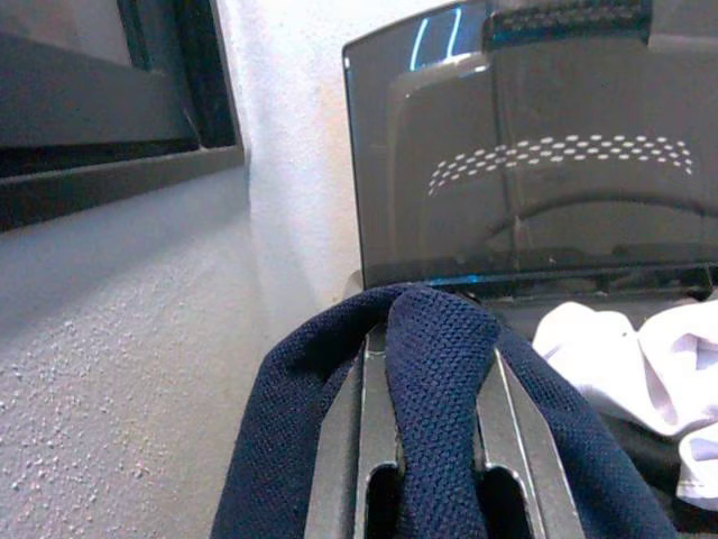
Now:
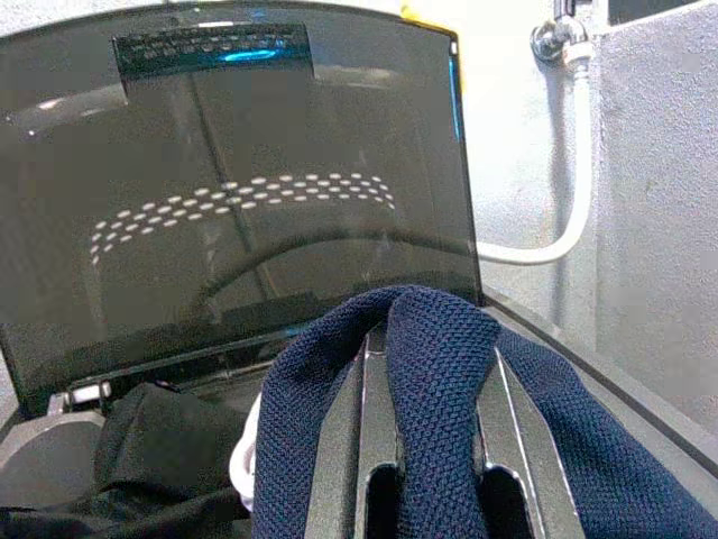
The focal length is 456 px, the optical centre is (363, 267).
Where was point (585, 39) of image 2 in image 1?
out of view
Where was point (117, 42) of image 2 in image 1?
[494, 16]
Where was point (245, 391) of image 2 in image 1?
[527, 315]
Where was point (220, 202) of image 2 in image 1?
[534, 154]
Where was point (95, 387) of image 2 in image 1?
hidden
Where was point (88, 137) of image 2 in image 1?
[449, 92]
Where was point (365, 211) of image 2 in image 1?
[658, 174]
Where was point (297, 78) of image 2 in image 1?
[633, 47]
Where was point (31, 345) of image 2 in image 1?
[376, 249]
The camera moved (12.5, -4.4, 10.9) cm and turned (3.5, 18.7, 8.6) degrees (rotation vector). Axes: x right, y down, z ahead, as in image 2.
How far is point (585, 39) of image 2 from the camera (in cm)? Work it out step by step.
In image 1: out of view, so can't triangulate
Depth by eye ≈ 56.9 cm
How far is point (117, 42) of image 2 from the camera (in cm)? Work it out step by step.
In image 1: (494, 16)
Lens distortion: small
With the camera's turn undone = (494, 16) rotated by (-3.5, -18.7, -8.6) degrees = (306, 52)
Shift in x = 306 - 117 = 189 px
Pixels from centre = 306 - 363 = -57 px
Depth = (focal length × move right - pixels from centre × move ahead) / shift = (456 × 12.5 - (-57) × 10.9) / 189 = (5700 - (-621.3)) / 189 = 6321.3 / 189 = 33.4 cm
